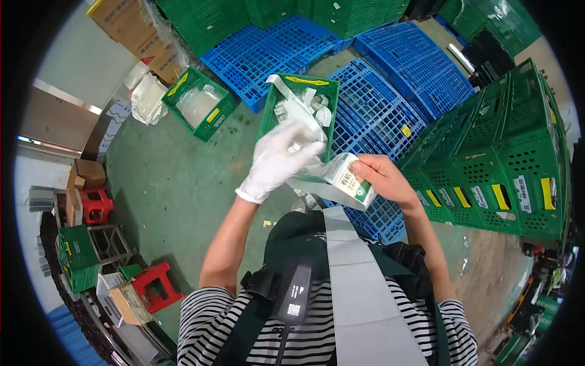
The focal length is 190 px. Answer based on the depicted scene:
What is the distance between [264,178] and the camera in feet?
0.89

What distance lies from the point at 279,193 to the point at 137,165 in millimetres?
1389

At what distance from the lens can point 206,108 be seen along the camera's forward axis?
4.284 ft

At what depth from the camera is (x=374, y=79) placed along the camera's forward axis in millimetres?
1111

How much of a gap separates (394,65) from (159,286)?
2.73 metres

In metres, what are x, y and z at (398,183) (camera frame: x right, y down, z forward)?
(0.153, -0.002, 0.268)

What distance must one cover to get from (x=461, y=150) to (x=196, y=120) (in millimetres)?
1643

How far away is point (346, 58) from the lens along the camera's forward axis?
1.24 metres

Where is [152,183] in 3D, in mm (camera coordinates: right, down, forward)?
(-1271, -10, 1229)

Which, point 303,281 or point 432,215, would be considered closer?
point 303,281

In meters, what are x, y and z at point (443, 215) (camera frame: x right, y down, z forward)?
(0.723, 0.157, 0.742)

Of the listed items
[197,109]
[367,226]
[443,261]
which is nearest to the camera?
[443,261]

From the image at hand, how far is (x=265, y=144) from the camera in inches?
10.66

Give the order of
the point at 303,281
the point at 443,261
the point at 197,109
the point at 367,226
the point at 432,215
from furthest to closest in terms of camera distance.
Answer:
1. the point at 197,109
2. the point at 367,226
3. the point at 432,215
4. the point at 443,261
5. the point at 303,281

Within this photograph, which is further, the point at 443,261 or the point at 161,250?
the point at 161,250

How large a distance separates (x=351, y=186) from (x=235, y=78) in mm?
1296

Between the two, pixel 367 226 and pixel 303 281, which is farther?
pixel 367 226

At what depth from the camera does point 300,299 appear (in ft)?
0.50

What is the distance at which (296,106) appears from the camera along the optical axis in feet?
3.57

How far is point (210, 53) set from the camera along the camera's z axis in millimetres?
1139

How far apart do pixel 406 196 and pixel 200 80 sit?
1.68 m

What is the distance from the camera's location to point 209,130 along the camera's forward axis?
1.20 metres

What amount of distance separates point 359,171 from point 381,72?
4.710ft
